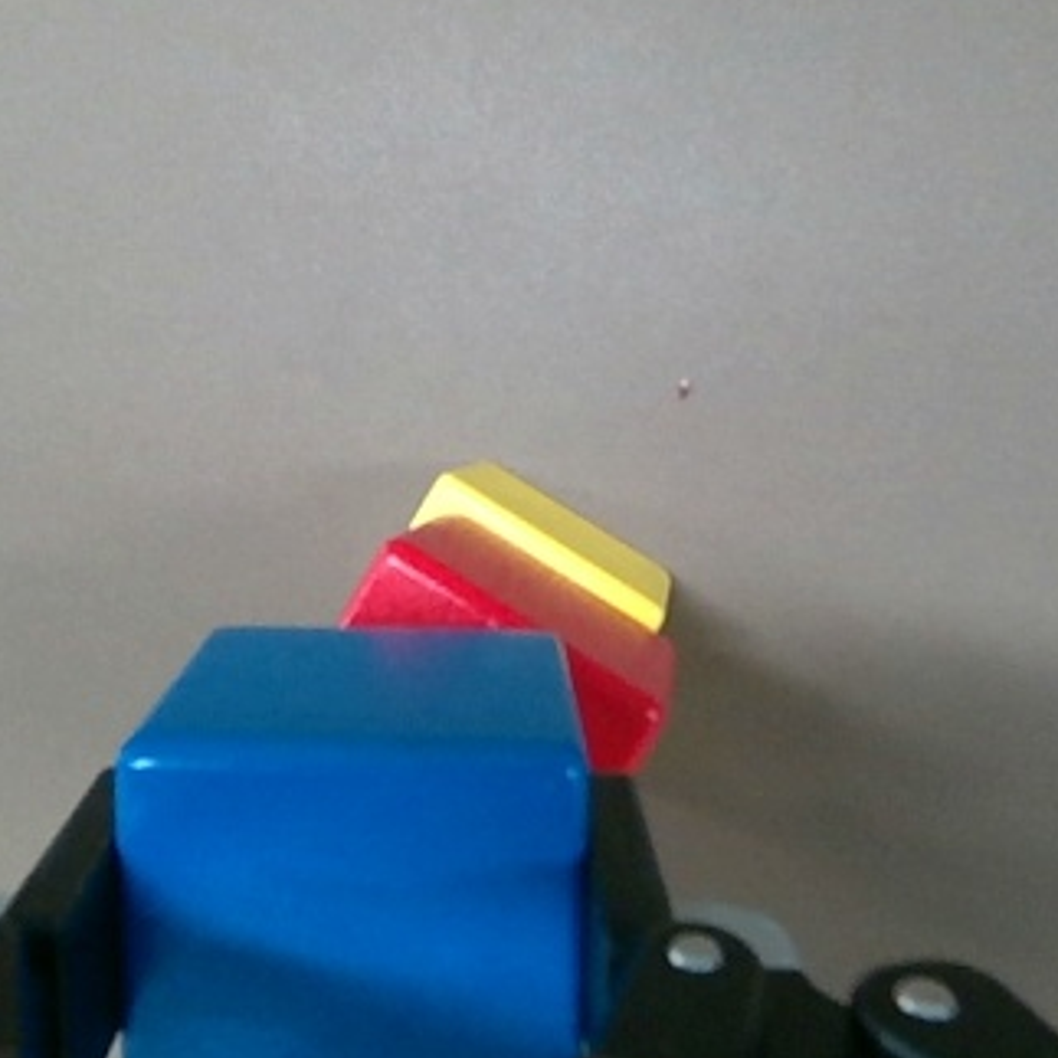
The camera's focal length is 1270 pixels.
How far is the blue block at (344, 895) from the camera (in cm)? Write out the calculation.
Actual size ≈ 4.7 cm
Opposite edges: (126, 895), (581, 895)
Apparent size = 581 - 126 = 455 px
Depth = focal length × actual size / apparent size = 1270 × 4.7 / 455 = 13.1 cm
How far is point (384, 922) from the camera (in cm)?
12.8
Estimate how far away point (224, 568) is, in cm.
30.2
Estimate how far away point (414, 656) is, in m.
0.155
